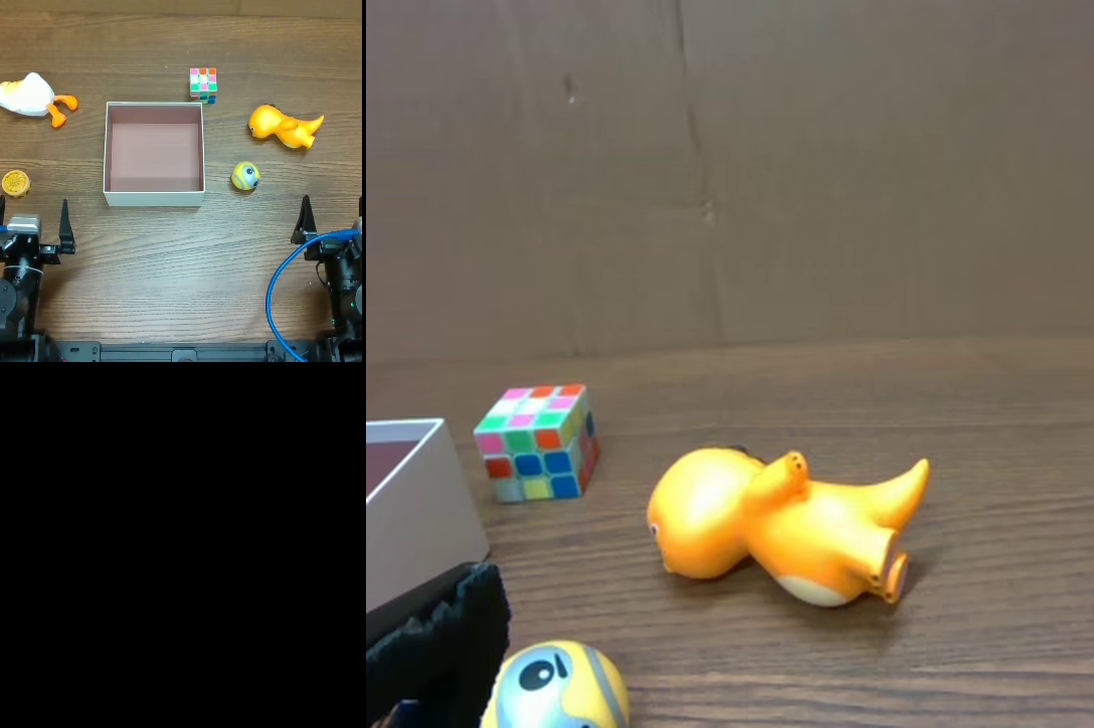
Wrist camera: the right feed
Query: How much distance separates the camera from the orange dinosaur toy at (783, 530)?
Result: 31.2 cm.
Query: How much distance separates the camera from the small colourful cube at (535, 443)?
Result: 41.4 cm.
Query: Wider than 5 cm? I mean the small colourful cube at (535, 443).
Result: Yep.
